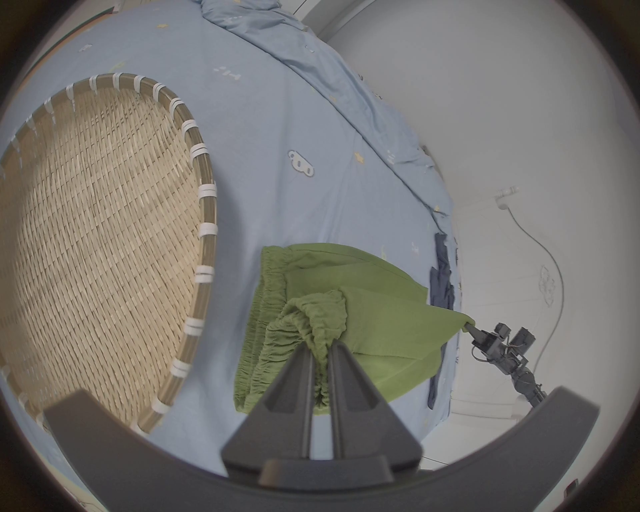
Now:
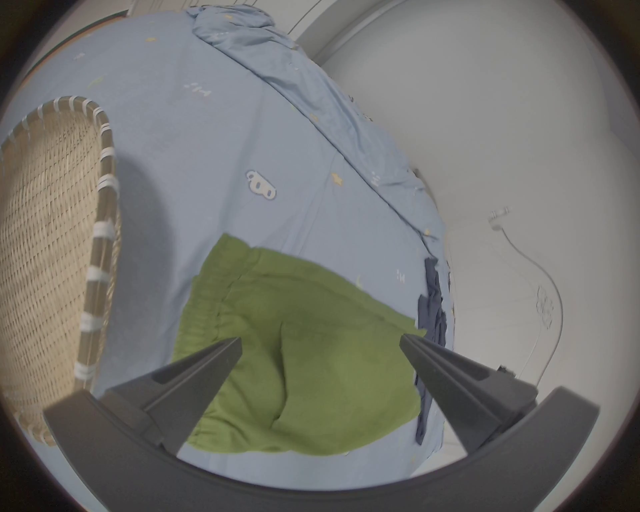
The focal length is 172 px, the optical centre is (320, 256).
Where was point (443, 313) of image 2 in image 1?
[451, 286]
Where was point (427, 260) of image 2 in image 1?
[437, 235]
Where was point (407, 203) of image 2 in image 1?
[419, 180]
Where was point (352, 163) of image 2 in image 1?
[369, 143]
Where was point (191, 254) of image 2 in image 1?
[253, 225]
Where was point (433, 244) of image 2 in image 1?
[442, 220]
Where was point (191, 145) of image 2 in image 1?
[235, 126]
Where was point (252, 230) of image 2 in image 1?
[300, 204]
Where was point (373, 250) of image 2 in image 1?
[392, 223]
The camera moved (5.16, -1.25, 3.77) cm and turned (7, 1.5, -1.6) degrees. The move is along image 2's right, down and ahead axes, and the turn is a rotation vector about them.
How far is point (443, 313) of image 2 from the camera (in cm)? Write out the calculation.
Match in image 1: (451, 286)
Lens distortion: too large to triangulate
Estimated depth ≈ 63.7 cm
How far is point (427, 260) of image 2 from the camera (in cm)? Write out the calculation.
Match in image 1: (437, 235)
Lens distortion: too large to triangulate
Estimated depth ≈ 66.3 cm
